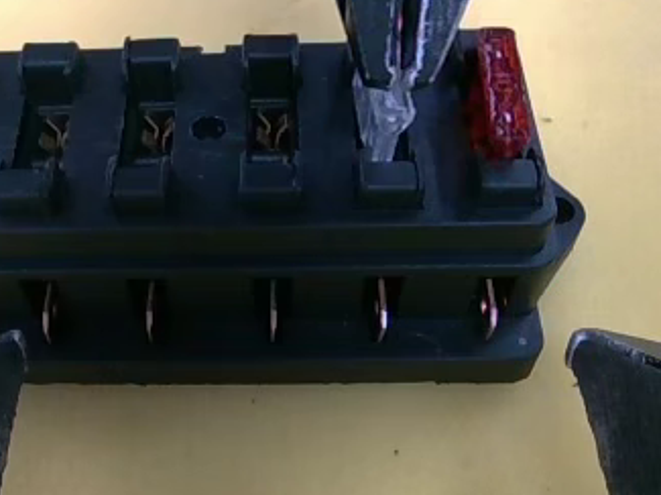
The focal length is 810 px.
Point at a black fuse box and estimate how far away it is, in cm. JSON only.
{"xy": [173, 212], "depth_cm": 10.5}
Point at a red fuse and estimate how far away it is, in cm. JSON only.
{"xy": [499, 102], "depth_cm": 10.3}
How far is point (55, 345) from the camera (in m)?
0.118
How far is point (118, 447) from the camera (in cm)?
11.7
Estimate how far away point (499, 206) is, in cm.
10.1
